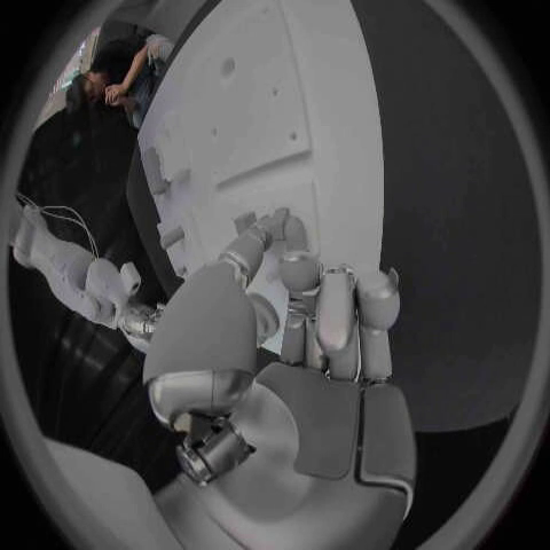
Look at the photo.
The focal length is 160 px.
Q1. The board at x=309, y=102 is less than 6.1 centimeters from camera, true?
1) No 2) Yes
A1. 1

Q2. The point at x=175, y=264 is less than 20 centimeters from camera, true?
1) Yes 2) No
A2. 2

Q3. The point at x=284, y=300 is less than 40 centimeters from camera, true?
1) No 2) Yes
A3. 2

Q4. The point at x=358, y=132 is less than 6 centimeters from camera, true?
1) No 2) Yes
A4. 1

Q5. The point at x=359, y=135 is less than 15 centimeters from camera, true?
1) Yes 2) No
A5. 1

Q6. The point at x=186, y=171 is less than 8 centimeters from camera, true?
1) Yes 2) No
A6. 2

